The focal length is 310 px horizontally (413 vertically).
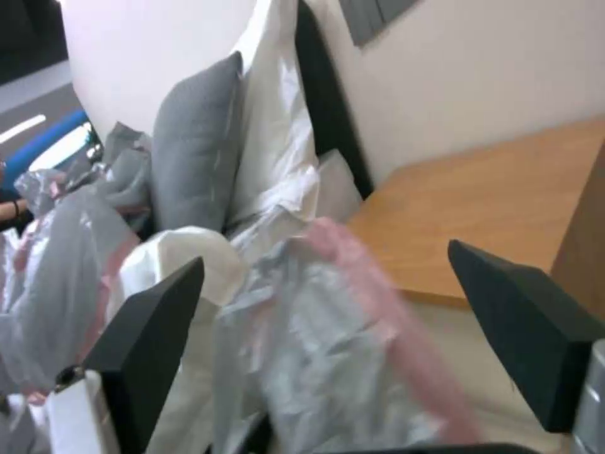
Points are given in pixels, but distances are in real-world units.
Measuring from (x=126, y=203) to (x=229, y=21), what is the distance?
20.05 inches

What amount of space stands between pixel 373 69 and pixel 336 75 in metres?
0.11

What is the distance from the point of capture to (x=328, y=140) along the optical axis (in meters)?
0.82

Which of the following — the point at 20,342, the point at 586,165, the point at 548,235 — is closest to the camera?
the point at 548,235

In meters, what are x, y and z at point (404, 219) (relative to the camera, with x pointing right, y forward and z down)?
(0.175, 0.535, -0.015)

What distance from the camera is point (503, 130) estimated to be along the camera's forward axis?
0.56 metres

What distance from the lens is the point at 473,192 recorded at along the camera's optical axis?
1.568 feet

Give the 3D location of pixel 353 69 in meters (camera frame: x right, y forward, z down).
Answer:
(0.121, 0.744, -0.295)

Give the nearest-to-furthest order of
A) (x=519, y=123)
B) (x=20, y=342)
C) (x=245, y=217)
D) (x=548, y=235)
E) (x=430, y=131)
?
(x=548, y=235)
(x=20, y=342)
(x=519, y=123)
(x=430, y=131)
(x=245, y=217)

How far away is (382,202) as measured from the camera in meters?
0.65

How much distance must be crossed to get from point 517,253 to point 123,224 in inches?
24.05

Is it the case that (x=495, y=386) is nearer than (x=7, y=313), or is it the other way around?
(x=495, y=386)

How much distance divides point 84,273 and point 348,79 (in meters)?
0.64

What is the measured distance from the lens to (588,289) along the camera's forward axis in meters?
0.37

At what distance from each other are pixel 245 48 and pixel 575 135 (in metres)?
0.66

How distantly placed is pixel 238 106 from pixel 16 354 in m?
0.52

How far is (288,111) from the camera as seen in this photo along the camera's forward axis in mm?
739

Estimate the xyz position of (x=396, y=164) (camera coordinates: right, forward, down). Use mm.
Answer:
(233, 771, -125)

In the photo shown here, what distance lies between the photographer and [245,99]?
2.408 ft

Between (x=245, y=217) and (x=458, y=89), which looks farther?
(x=245, y=217)

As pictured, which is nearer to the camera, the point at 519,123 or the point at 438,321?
the point at 438,321

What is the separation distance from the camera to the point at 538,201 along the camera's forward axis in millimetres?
378

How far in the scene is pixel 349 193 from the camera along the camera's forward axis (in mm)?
806
